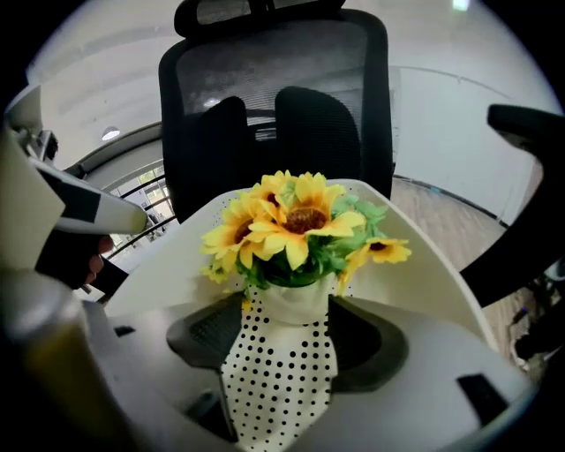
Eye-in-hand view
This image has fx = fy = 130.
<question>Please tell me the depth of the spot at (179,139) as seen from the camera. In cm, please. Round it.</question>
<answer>20</answer>
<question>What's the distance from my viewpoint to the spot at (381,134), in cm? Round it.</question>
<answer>16</answer>
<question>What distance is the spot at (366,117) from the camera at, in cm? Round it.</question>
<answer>16</answer>
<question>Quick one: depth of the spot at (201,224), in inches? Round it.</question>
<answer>7</answer>
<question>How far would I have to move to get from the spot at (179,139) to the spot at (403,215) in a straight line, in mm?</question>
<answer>386</answer>
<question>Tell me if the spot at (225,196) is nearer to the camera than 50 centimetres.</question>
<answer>yes</answer>
